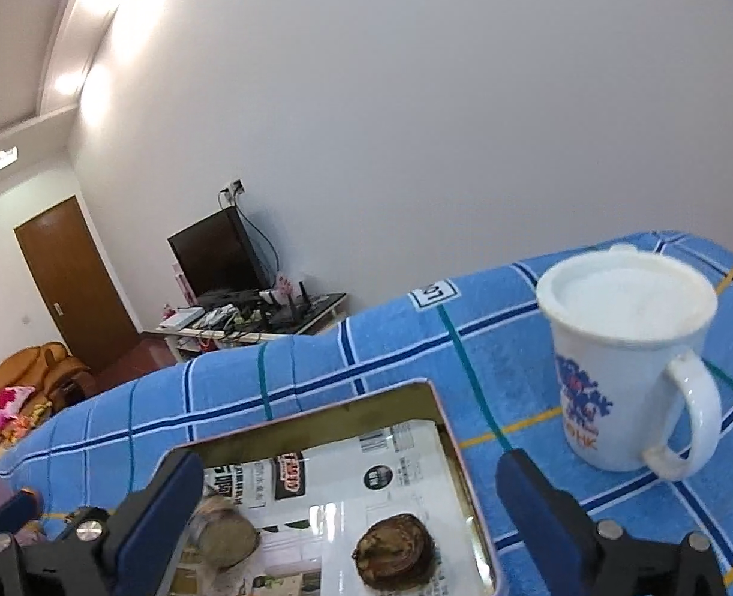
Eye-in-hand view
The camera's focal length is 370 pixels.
Operator: Is the dark cut fruit near (226, 532) in front of the white lidded mug near (627, 359), as seen from the camera? (yes/no)
Robot: no
Operator: Find the distance between the brown round fruit near (393, 550) and the camera. Measure in inches.
Robot: 5.3
Operator: If you measured straight from the dark cut fruit near (226, 532) to the brown round fruit near (393, 550) with a ruler, what would you get, in inches?
Robot: 3.8
Operator: If I'm looking through this camera, how far away is the open tin tray near (469, 490), in inches?
Robot: 5.2
Operator: Report the depth value at the surface at (289, 506). Measure in inches.
Robot: 8.1
